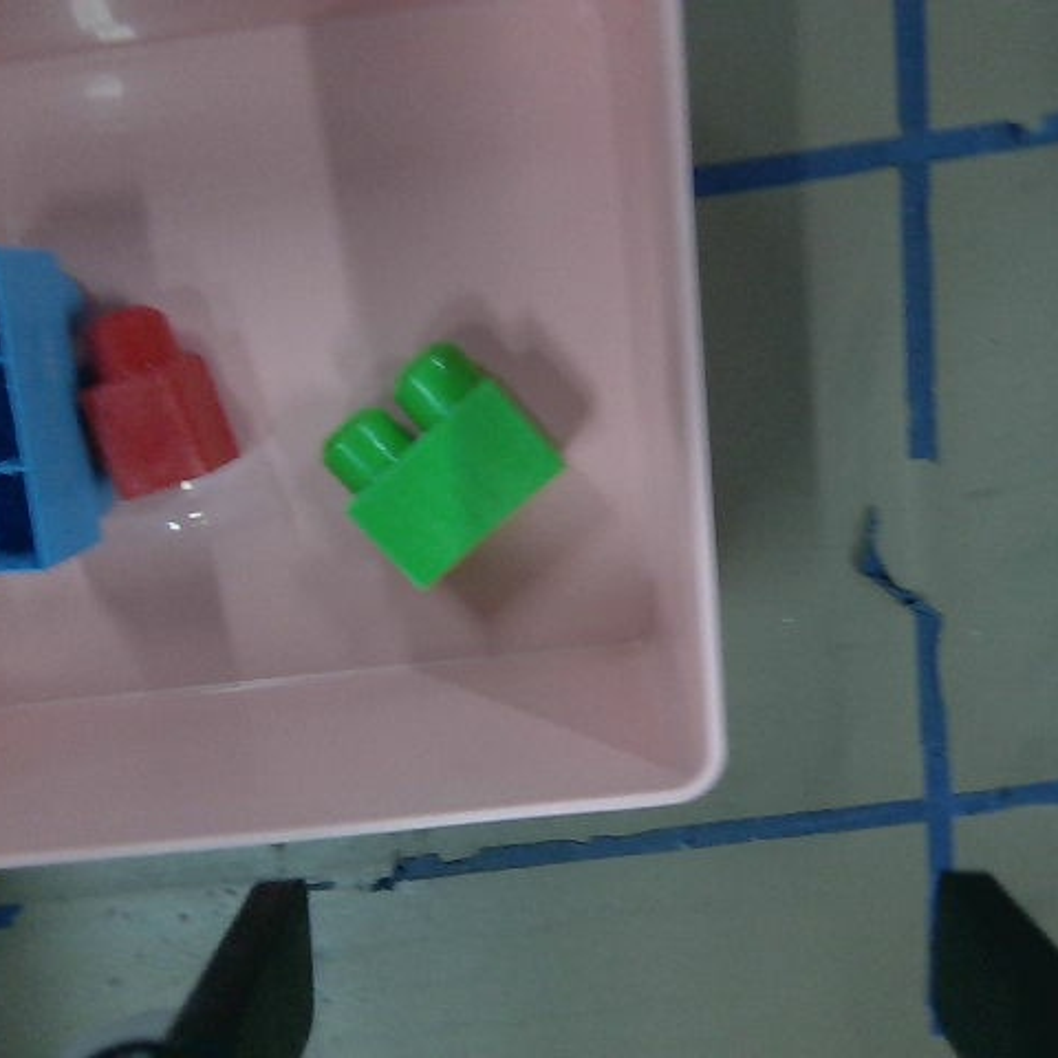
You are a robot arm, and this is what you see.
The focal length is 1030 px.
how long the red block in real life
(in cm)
approximately 5.6 cm

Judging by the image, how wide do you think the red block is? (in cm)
approximately 4.0 cm

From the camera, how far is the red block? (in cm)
approximately 32.2 cm

